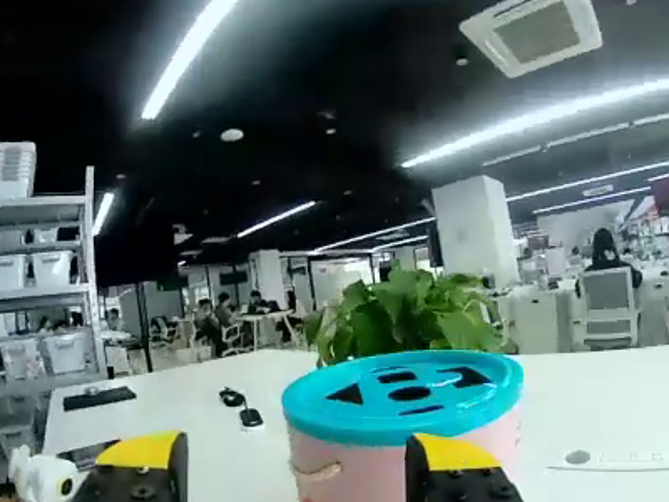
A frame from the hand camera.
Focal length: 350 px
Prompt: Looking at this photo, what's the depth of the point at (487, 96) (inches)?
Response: 118.3

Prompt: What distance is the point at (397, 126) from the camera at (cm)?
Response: 359.7

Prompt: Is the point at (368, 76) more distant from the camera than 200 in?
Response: no

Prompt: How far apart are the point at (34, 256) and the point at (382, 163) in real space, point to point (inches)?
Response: 157.4

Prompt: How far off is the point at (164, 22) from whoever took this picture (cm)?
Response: 170.2

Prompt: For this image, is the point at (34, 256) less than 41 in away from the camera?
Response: no

